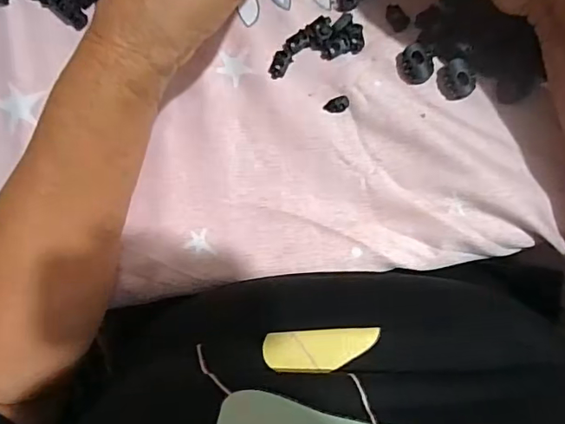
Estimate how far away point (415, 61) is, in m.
0.292
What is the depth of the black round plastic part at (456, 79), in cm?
29.3
